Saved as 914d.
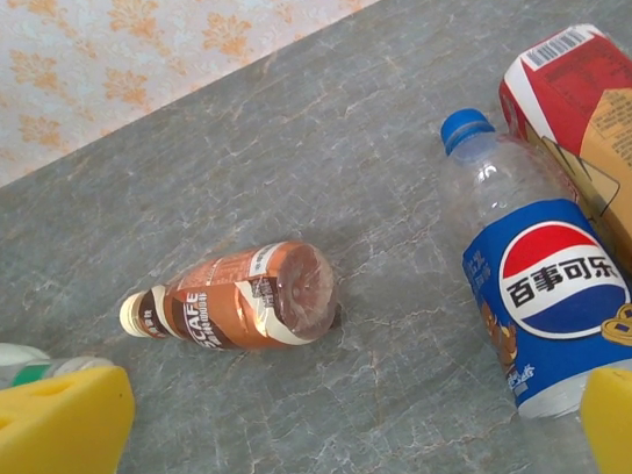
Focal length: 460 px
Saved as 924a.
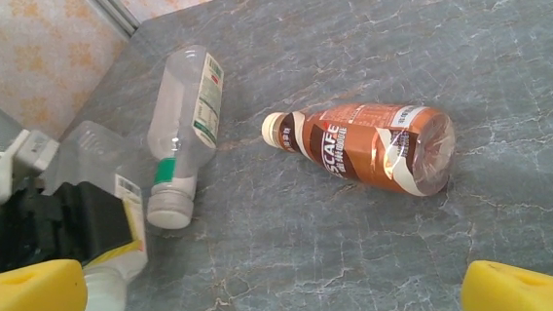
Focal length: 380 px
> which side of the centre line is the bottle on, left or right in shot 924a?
Left
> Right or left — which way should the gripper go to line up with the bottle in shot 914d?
Right
